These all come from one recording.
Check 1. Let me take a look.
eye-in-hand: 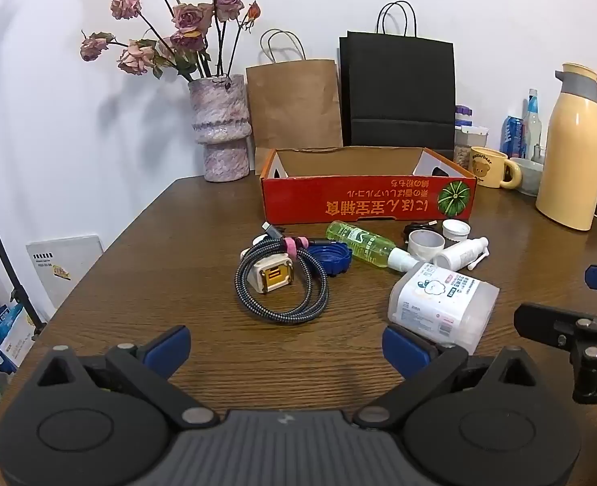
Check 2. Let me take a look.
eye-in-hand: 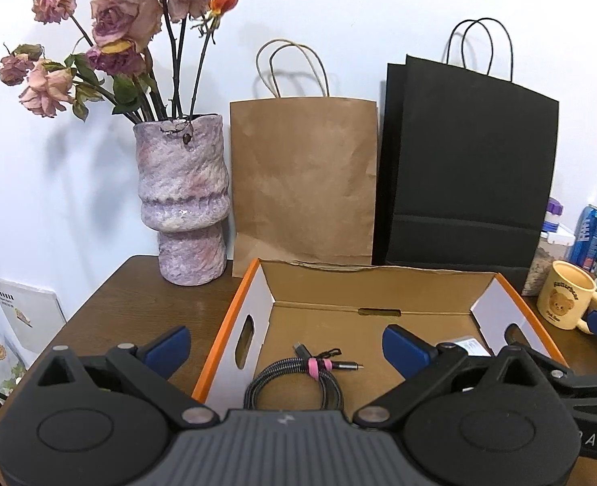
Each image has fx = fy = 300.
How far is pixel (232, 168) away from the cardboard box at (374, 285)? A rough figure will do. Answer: The distance is about 260mm.
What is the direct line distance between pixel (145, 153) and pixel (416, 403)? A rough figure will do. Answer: Approximately 388mm.
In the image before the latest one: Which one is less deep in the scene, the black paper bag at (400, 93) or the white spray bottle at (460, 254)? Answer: The white spray bottle, I think.
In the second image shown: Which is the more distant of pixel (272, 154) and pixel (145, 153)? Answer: That's pixel (272, 154).
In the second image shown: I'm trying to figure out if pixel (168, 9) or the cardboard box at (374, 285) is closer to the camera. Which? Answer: Closer: pixel (168, 9)
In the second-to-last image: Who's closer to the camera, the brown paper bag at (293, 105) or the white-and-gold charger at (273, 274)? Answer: The white-and-gold charger is closer to the camera.
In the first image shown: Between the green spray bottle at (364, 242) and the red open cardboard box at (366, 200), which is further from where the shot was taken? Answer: The more distant is the red open cardboard box.
